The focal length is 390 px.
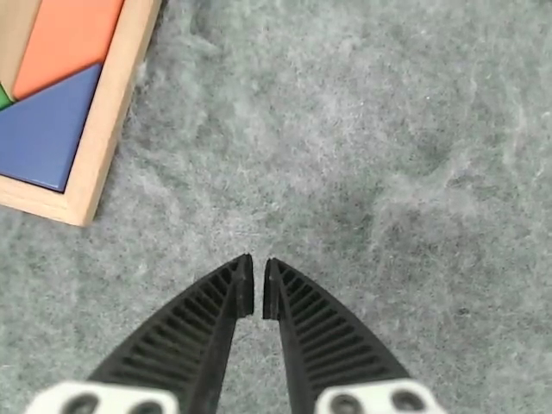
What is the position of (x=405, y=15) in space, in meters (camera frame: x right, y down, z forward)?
(0.051, -0.080, 0.163)

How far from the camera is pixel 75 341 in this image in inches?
6.12

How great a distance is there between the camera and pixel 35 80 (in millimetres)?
144

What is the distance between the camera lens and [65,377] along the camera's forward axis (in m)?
0.155

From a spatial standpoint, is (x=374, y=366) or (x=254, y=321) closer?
(x=374, y=366)

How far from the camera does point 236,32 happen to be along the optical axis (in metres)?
0.158

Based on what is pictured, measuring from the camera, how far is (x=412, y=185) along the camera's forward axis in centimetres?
16.5

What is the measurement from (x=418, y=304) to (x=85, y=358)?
0.138 m

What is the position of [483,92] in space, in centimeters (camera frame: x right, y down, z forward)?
(8.5, -4.9, 16.7)

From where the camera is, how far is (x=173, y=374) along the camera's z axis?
3.21 inches

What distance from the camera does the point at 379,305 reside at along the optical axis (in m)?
0.165

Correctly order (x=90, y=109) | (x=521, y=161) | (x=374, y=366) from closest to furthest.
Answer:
(x=374, y=366) → (x=90, y=109) → (x=521, y=161)

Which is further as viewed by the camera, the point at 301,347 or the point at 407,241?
the point at 407,241

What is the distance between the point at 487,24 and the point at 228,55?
0.111 meters

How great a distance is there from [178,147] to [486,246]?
13.6 cm

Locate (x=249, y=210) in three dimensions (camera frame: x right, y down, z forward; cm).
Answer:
(-1.4, 0.1, 16.0)

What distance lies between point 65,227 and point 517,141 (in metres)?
0.191

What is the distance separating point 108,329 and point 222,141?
88 millimetres

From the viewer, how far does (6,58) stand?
14.3 cm

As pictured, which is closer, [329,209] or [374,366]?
[374,366]

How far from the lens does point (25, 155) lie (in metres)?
0.145

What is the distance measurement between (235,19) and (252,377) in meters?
0.146

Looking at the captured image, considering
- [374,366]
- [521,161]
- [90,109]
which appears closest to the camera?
[374,366]
